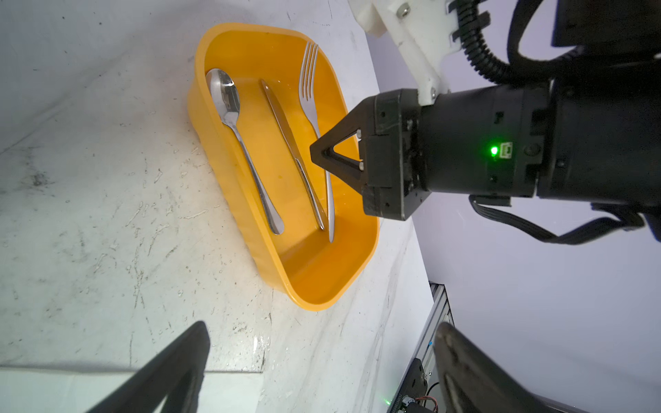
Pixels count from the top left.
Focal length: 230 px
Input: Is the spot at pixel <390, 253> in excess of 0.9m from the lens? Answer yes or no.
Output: no
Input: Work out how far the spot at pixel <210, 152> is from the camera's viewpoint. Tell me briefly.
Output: 0.201m from the camera.
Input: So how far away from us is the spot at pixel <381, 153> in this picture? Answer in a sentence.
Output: The spot at pixel <381, 153> sits about 0.123m away.
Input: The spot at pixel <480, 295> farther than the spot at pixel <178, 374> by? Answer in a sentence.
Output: I'd say 0.491m.
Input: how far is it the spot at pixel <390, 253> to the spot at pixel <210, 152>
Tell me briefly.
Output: Just about 0.353m.
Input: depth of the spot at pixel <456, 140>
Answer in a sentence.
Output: That's 0.120m.
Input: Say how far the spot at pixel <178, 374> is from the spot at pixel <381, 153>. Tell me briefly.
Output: Close to 0.118m.
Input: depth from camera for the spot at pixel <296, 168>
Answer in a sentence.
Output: It's roughly 0.295m from the lens.
